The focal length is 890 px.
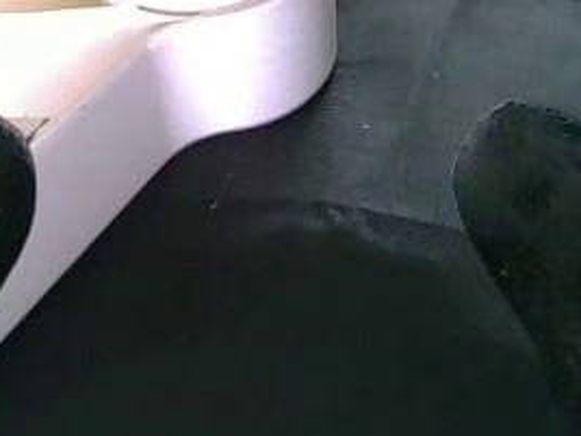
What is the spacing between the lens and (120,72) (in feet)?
0.56

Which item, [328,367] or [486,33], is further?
[486,33]

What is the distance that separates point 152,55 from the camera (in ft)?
0.57

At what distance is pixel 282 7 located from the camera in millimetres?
180

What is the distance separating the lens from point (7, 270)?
0.307 ft

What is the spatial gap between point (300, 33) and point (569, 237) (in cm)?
11.6

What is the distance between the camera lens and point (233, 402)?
168mm

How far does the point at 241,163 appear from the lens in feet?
0.67

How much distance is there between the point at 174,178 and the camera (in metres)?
0.20

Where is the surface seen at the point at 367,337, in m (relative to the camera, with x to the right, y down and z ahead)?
(0.014, 0.022, 0.174)

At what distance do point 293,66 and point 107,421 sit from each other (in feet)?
0.28

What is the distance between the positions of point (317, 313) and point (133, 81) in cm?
5.8

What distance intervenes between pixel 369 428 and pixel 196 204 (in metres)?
0.06

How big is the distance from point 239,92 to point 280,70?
0.01 metres

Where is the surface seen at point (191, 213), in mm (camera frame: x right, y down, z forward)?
(-22, -1, 198)

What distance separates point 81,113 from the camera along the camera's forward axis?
0.16 m

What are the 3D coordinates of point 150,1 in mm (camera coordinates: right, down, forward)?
(-28, -43, 173)

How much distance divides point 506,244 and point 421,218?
9.5cm

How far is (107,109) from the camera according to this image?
170 millimetres
